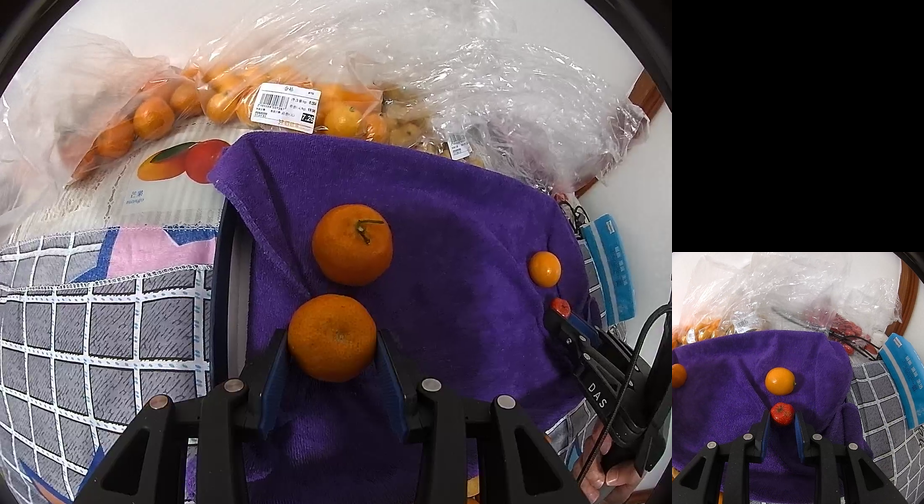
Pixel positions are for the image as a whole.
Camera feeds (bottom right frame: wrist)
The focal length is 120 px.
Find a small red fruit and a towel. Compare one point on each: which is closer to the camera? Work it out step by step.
Small red fruit: at (782, 414), depth ≈ 11.0 cm
Towel: at (722, 378), depth ≈ 16.3 cm
Comparison: 11.0 < 16.3
Answer: small red fruit
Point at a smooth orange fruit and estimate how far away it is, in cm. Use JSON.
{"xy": [780, 381], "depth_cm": 12.8}
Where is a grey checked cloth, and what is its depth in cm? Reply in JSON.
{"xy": [877, 407], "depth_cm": 12.6}
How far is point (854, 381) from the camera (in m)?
0.153
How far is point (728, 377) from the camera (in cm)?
16.2
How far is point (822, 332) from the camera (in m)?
0.166
